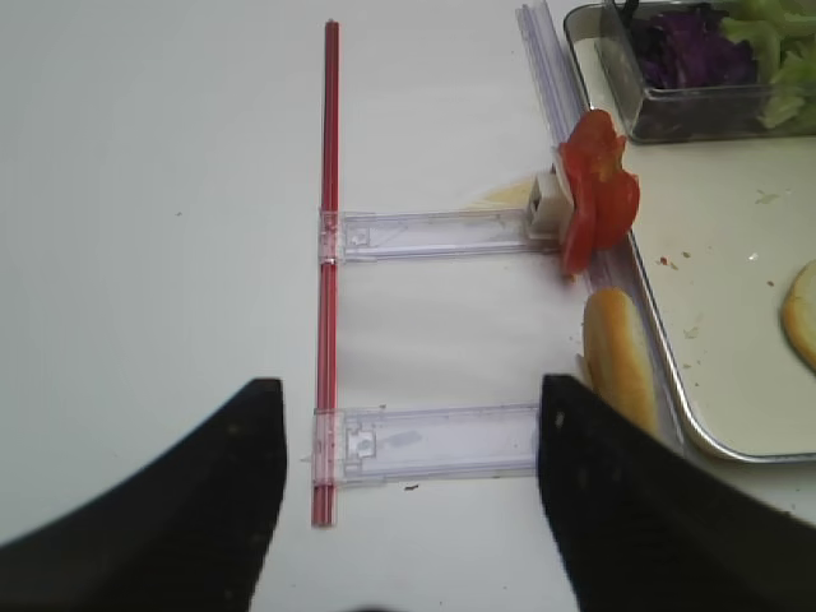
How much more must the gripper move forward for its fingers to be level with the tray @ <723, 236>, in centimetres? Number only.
27.7
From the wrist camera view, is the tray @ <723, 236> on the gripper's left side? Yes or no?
no
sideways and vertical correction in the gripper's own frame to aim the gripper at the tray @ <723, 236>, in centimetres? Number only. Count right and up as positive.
[20.2, -5.2]
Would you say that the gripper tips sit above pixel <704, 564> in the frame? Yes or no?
yes
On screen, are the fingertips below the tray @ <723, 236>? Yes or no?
yes
